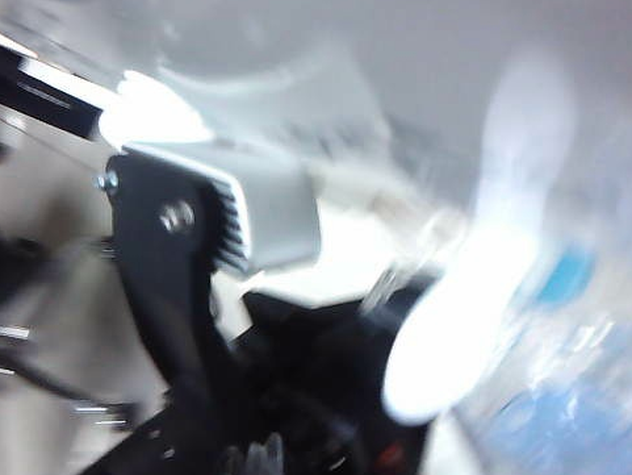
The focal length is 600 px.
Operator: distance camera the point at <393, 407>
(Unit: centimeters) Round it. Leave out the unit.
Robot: 13
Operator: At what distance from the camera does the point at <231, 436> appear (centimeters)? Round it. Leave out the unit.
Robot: 15
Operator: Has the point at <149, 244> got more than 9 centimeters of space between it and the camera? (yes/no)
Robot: Yes.
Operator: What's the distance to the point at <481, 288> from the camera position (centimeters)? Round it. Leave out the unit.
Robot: 13
